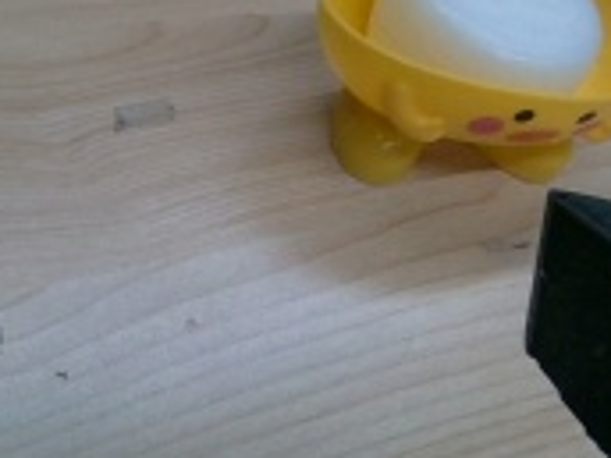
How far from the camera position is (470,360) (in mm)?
236

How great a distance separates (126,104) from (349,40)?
0.08 m

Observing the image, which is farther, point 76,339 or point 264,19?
point 264,19

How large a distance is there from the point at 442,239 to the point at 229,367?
0.09 m

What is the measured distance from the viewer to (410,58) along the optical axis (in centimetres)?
22.6

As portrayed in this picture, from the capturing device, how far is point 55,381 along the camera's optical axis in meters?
0.19

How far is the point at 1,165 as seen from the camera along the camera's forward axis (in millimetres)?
219

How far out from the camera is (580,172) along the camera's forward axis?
0.974 feet

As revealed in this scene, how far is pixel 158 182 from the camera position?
234 millimetres

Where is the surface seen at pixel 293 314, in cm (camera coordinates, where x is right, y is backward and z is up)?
(-0.4, -22.5, -2.4)

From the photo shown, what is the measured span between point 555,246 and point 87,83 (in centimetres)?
18.7

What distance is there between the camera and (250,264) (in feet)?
0.75

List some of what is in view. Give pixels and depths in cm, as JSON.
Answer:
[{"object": "ball", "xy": [488, 8], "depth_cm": 22.4}, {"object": "cup", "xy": [435, 101], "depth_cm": 22.2}, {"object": "tiny pale fleck", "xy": [143, 115], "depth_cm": 24.7}]

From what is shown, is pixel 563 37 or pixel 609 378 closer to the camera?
pixel 609 378

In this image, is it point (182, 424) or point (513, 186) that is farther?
point (513, 186)

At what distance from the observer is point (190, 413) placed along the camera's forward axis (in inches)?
7.82

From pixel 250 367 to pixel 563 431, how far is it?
0.301 ft

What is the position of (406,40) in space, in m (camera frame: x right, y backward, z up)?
(0.028, -0.225, 0.054)
